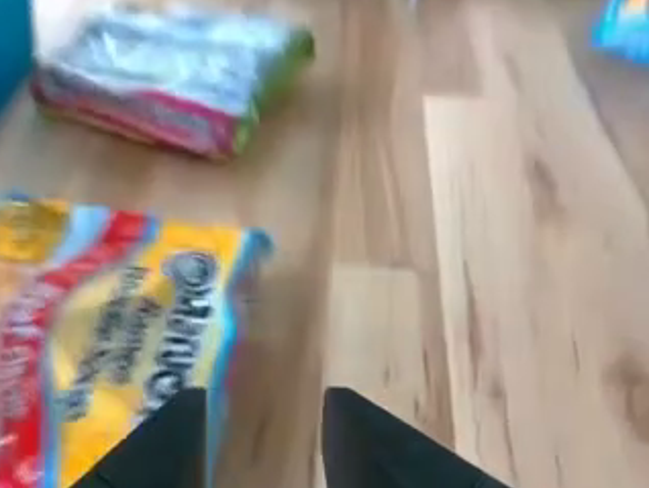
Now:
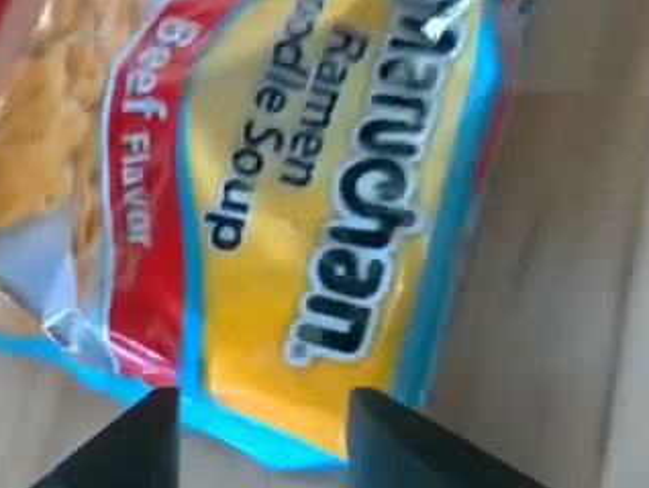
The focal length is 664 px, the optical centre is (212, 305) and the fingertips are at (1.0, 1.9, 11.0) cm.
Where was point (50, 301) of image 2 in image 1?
out of view
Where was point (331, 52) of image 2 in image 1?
[140, 311]
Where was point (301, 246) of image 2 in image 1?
[122, 417]
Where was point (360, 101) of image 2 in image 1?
[157, 339]
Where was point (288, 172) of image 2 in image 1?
[114, 375]
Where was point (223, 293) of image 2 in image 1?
[71, 447]
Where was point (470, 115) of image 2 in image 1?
[222, 348]
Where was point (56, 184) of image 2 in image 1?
out of view
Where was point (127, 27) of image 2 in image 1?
[9, 285]
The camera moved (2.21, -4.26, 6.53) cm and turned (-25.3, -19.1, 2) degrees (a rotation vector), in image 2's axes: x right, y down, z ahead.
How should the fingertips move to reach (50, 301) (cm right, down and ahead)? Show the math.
In image 1: out of view, so can't triangulate
Depth ≈ 13.1 cm
Right of the camera = (x − centre x) × depth / focal length = (50 − 212) × 13.1 / 664 = -3.2 cm
Down from the camera = (y − centre y) × depth / focal length = (301 − 305) × 13.1 / 664 = -0.1 cm
From the fingertips = (right, down, depth) − fingertips = (-3.2, -0.1, 13.1) − (1.0, 1.9, 11.0) = (-4.2, -2.0, 2.1) cm
Would closing now pinch that exact spot? no
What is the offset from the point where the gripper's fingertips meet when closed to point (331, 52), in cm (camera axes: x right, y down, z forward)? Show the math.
In image 1: (140, 311)
Lens distortion: small
With the camera's turn undone = (140, 311) rotated by (25.3, 19.1, -2) degrees = (367, -9)
Shift in y = -9 − 52 = -61 px
Pixels from centre = -9 − 305 = -314 px
Depth = (focal length × move down − pixels from centre × move ahead) / shift = (664 × (-4.26) − (-314) × 6.53) / (-61) = (-2828.64 − (-2050.42)) / (-61) = -778.22 / (-61) = 12.8 cm
Right of the camera = (x − centre x) × depth / focal length = (331 − 212) × 12.8 / 664 = 2.3 cm
Down from the camera = (y − centre y) × depth / focal length = (52 − 305) × 12.8 / 664 = -4.9 cm
From the fingertips = (right, down, depth) − fingertips = (2.3, -4.9, 12.8) − (1.0, 1.9, 11.0) = (1.3, -6.8, 1.8) cm
Would closing now pinch that exact spot? no
